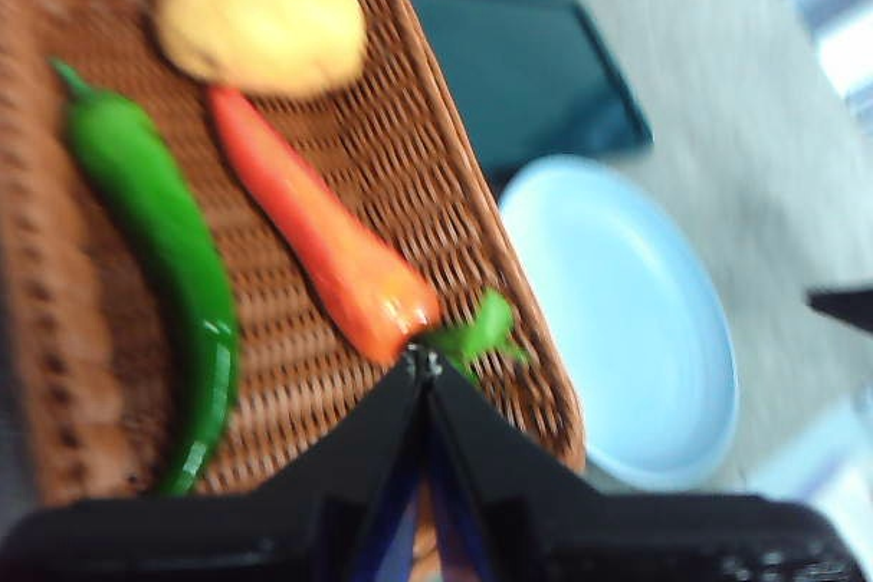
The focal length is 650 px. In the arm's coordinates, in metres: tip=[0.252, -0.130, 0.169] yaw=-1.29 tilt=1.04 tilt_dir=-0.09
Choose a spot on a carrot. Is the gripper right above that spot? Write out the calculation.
Carrot: at (373, 293)
Going straight down, the gripper lands at: (202, 524)
Offset right in the image ~ 0.043 m
Offset up in the image ~ 0.084 m
Image right, in the arm's axes = (cos(yaw), sin(yaw)) = (cos(-1.29), sin(-1.29)) = (0.277, -0.961)
Image up, in the arm's axes = (-sin(yaw), cos(yaw)) = (0.961, 0.277)
Move = offset right * image right + offset up * image up = 0.043 * (0.277, -0.961) + 0.084 * (0.961, 0.277) = (0.093, -0.018) m
Goal = tip + move = (0.252, -0.130) + (0.093, -0.018) = (0.345, -0.148) m
Length of the move = sqrt(0.093**2 + (-0.018)**2) = 0.095 m
Lined up (within 0.02 m)? 0.095 >= 0.02, so no
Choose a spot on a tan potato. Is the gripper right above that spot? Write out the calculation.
Tan potato: at (258, 17)
Going straight down, the gripper lands at: (202, 524)
Offset right in the image ~ -0.028 m (measured parallel to the ground, though from here the point appears right of the landing spot)
Offset up in the image ~ 0.184 m
Image right, in the arm's axes = (cos(yaw), sin(yaw)) = (cos(-1.29), sin(-1.29)) = (0.277, -0.961)
Image up, in the arm's axes = (-sin(yaw), cos(yaw)) = (0.961, 0.277)
Move = offset right * image right + offset up * image up = -0.028 * (0.277, -0.961) + 0.184 * (0.961, 0.277) = (0.169, 0.078) m
Goal = tip + move = (0.252, -0.130) + (0.169, 0.078) = (0.421, -0.052) m
Length of the move = sqrt(0.169**2 + 0.078**2) = 0.186 m
Lined up (within 0.02 m)? 0.186 >= 0.02, so no
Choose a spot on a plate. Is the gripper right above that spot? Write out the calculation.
Plate: at (624, 293)
Going straight down, the gripper lands at: (202, 524)
Offset right in the image ~ 0.253 m
Offset up in the image ~ 0.163 m
Image right, in the arm's axes = (cos(yaw), sin(yaw)) = (cos(-1.29), sin(-1.29)) = (0.277, -0.961)
Image up, in the arm's axes = (-sin(yaw), cos(yaw)) = (0.961, 0.277)
Move = offset right * image right + offset up * image up = 0.253 * (0.277, -0.961) + 0.163 * (0.961, 0.277) = (0.227, -0.198) m
Goal = tip + move = (0.252, -0.130) + (0.227, -0.198) = (0.479, -0.328) m
Length of the move = sqrt(0.227**2 + (-0.198)**2) = 0.301 m
Lined up (within 0.02 m)? 0.301 >= 0.02, so no
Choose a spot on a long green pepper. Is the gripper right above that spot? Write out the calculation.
Long green pepper: at (122, 157)
Going straight down, the gripper lands at: (202, 524)
Offset right in the image ~ -0.060 m
Offset up in the image ~ 0.114 m
Image right, in the arm's axes = (cos(yaw), sin(yaw)) = (cos(-1.29), sin(-1.29)) = (0.277, -0.961)
Image up, in the arm's axes = (-sin(yaw), cos(yaw)) = (0.961, 0.277)
Move = offset right * image right + offset up * image up = -0.060 * (0.277, -0.961) + 0.114 * (0.961, 0.277) = (0.093, 0.089) m
Goal = tip + move = (0.252, -0.130) + (0.093, 0.089) = (0.345, -0.041) m
Length of the move = sqrt(0.093**2 + 0.089**2) = 0.129 m
Lined up (within 0.02 m)? 0.129 >= 0.02, so no
